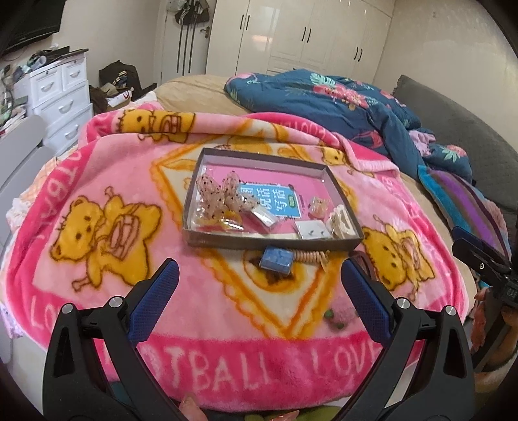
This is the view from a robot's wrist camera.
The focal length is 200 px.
- width (the small blue box) (cm): 4
- camera proximity the grey cardboard tray vs the pink bear blanket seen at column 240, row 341: pink bear blanket
- the small blue box distance to camera (cm): 27
